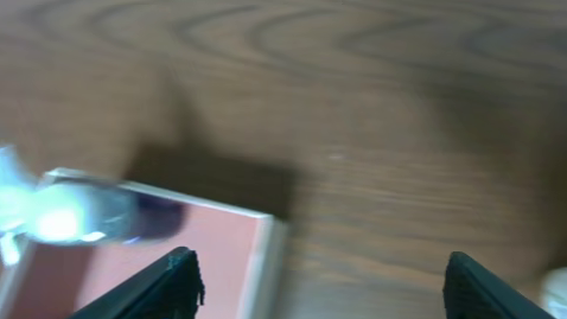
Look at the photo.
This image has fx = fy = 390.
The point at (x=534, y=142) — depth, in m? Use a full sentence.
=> The point at (x=534, y=142) sits 0.355m from the camera.
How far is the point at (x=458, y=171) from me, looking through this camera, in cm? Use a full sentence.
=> From where the picture was taken, the point at (x=458, y=171) is about 36.3cm away.
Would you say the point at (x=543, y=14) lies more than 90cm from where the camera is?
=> nope
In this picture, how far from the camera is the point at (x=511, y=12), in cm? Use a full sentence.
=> Seen from the camera, the point at (x=511, y=12) lies at a depth of 38.9cm.
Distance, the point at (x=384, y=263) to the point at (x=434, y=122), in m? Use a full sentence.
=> The direct distance between the point at (x=384, y=263) and the point at (x=434, y=122) works out to 0.148m.
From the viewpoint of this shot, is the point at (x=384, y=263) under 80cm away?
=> yep
